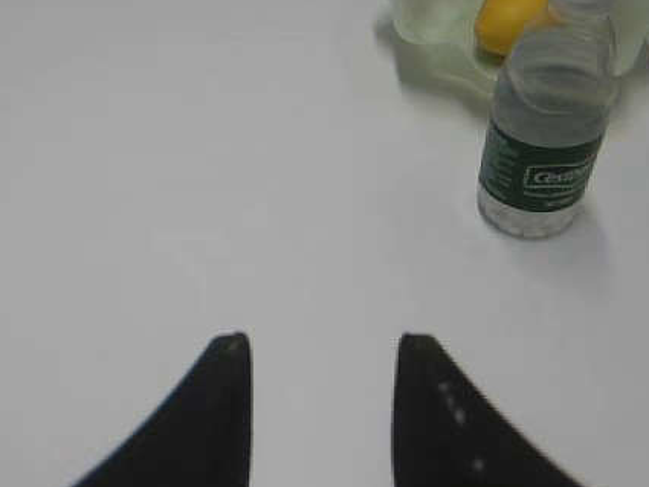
The distance separating the surface at <365, 374> and the surface at <484, 190> is roughly 13 cm.
The distance separating the surface at <544, 220> and the surface at <478, 136> is roughly 10 cm.
The distance separating the surface at <176, 78> and the surface at <452, 177> is roughly 22 cm.
Of the surface at <365, 374> and the surface at <176, 78>, the lower depth value goes to the surface at <365, 374>.
Measured from the camera, the surface at <107, 161> is 50 cm away.
From where the picture was taken, the surface at <452, 177> is about 49 cm away.
The camera depth at the surface at <478, 136> is 51 cm.
